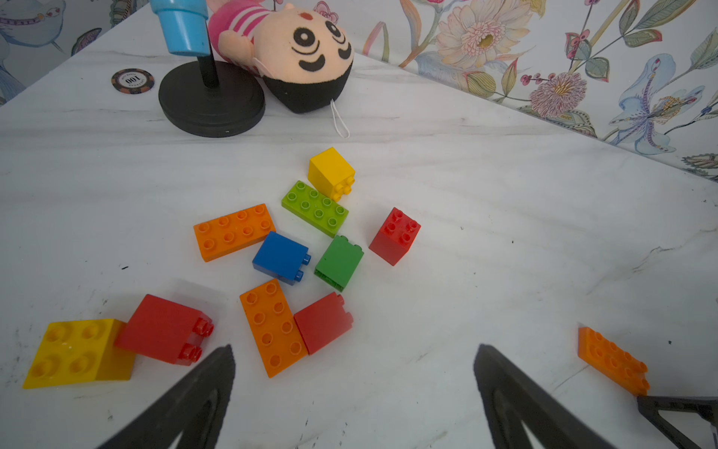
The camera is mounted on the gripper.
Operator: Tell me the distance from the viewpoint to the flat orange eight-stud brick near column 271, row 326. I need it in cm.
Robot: approx. 19.8 cm
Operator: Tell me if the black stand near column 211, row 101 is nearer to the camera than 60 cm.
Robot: yes
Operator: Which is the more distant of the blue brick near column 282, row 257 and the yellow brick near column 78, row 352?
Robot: the blue brick
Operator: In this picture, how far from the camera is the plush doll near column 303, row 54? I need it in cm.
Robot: approx. 25.6 cm
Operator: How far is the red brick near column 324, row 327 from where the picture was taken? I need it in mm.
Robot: approx. 201 mm
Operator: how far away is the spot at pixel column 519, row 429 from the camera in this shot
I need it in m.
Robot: approx. 0.080 m
